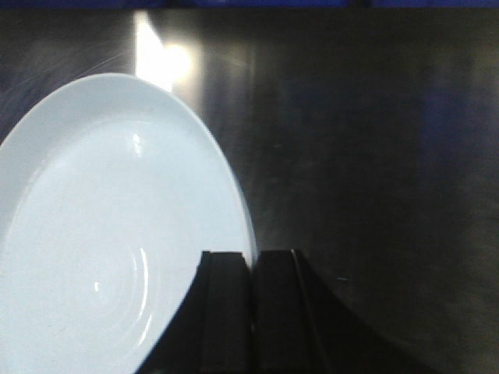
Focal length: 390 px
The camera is 266mm above the work surface.
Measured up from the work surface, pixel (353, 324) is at 180mm.
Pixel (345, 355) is 189mm above the work surface.
